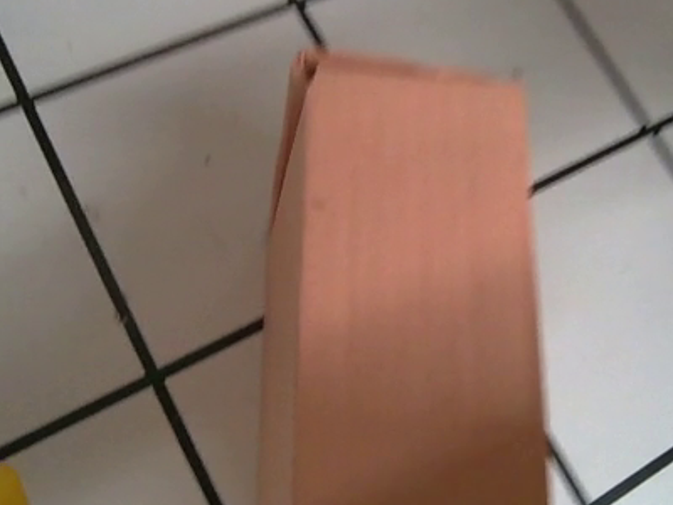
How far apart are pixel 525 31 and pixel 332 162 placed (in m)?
0.17

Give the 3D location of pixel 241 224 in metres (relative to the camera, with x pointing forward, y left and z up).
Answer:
(0.217, 0.031, 0.009)

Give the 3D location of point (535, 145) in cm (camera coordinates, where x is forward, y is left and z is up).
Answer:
(24.1, -7.3, 3.9)

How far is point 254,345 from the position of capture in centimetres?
20.7

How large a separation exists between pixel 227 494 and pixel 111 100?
13.2 cm

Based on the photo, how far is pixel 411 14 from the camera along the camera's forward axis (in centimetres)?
24.9

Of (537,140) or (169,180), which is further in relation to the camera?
(537,140)

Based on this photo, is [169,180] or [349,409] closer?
[349,409]

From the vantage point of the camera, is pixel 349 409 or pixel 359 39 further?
pixel 359 39

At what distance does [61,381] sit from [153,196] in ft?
0.21

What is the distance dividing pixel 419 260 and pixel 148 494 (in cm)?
12.2

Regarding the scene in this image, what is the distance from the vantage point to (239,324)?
0.21 metres

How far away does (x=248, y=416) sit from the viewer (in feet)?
0.66

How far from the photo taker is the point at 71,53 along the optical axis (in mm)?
225

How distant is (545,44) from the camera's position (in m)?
0.25

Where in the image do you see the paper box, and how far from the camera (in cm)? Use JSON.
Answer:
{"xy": [409, 389], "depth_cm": 10.9}

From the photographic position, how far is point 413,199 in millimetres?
118

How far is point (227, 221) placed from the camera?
0.710ft
